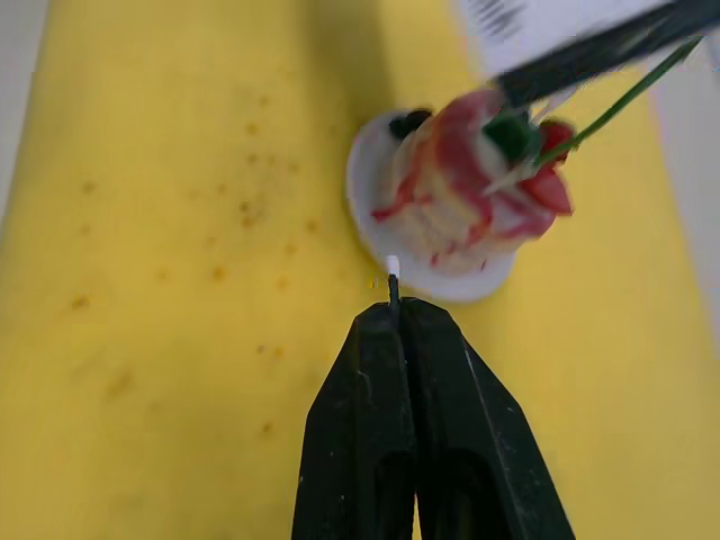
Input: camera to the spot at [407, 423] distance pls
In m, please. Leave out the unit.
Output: 0.062
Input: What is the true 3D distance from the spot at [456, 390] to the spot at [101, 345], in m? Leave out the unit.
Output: 0.149
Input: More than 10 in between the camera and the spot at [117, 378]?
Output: No
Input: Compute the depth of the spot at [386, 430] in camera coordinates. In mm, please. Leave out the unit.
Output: 61
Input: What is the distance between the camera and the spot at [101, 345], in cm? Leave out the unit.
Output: 16.5
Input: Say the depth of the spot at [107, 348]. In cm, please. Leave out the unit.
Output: 16.6
